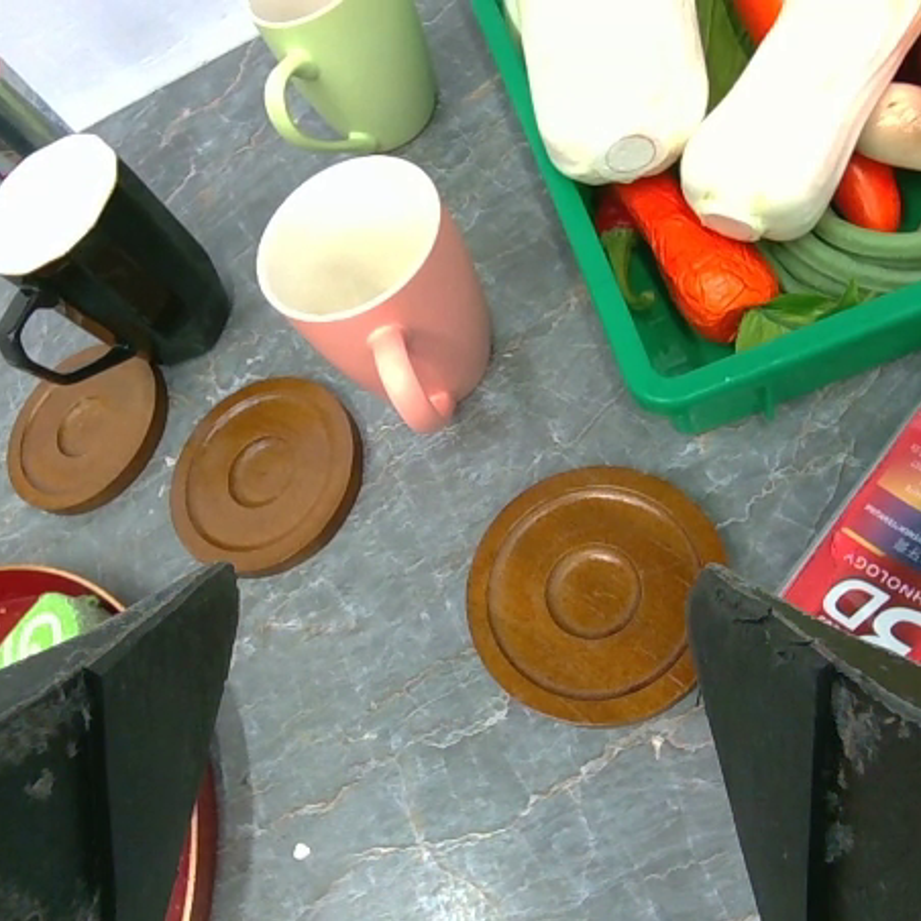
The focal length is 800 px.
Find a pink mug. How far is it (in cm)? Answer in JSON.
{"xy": [361, 259], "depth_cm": 36.0}
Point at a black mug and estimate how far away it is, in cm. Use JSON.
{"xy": [90, 245], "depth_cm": 37.4}
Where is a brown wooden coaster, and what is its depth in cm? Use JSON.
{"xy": [587, 565], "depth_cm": 33.6}
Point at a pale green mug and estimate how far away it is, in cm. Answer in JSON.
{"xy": [357, 60], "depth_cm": 41.8}
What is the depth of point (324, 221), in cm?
34.8
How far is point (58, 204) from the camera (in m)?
0.385
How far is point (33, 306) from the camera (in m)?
0.386
